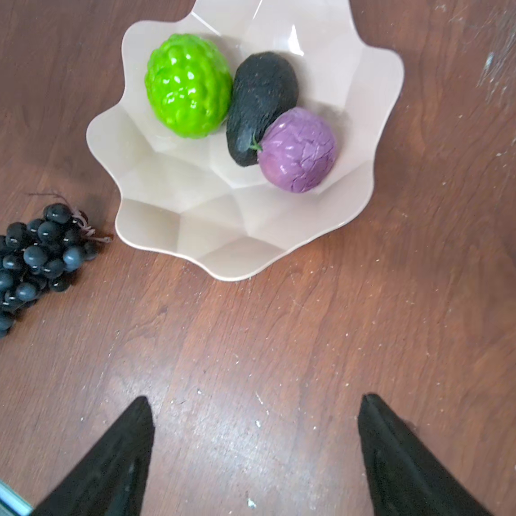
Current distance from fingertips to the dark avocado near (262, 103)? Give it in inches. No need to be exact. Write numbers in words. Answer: eight inches
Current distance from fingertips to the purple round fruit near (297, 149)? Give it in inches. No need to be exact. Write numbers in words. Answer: seven inches
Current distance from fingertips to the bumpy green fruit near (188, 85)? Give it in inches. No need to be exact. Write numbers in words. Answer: nine inches
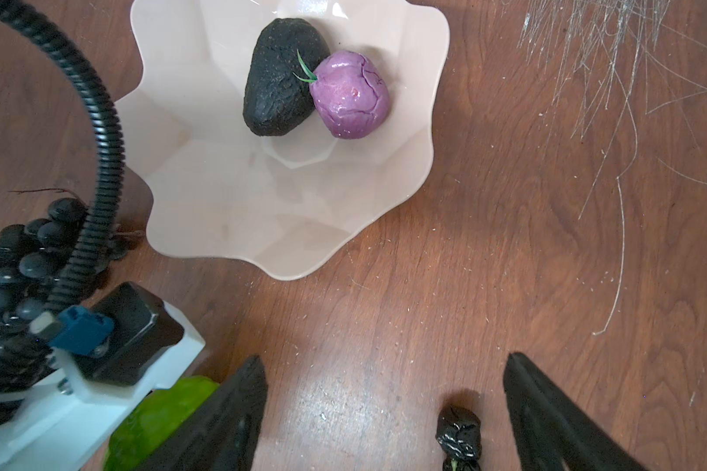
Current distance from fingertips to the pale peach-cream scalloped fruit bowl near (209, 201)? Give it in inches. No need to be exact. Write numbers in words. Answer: eight inches
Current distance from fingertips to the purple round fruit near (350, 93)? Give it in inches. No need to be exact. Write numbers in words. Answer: six inches
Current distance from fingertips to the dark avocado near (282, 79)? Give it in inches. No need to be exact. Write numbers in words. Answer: eight inches
